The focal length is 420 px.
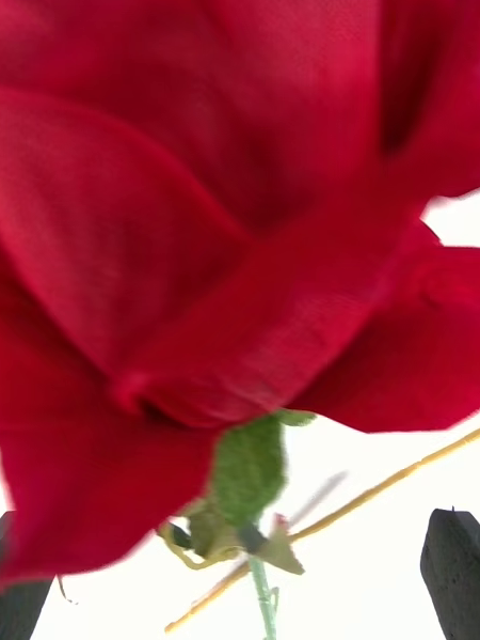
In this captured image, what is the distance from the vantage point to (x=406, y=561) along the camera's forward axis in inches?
6.57

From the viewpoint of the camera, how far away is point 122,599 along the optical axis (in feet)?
0.528

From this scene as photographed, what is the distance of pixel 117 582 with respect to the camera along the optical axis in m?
0.156

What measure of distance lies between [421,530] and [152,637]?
4.73 inches

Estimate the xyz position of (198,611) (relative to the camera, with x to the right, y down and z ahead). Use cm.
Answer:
(-1.7, 11.9, 17.0)

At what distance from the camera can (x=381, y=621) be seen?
7.39 inches

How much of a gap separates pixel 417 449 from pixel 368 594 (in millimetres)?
84

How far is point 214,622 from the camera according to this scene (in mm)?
175

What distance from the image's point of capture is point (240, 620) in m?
0.176

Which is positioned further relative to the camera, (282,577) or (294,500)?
(282,577)

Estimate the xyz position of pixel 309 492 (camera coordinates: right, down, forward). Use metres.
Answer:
(0.023, 0.058, 0.141)

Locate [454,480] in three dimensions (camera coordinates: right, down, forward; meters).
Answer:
(0.075, 0.056, 0.145)

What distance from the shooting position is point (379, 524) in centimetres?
15.3

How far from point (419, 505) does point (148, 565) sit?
100 millimetres

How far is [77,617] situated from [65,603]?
1.1cm

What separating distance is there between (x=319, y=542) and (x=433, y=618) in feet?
0.289

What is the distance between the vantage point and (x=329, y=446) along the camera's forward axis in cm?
13.1

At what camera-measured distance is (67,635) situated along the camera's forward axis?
16.9 cm

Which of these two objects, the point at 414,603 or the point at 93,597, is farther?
the point at 414,603

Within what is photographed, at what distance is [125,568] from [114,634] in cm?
4.5
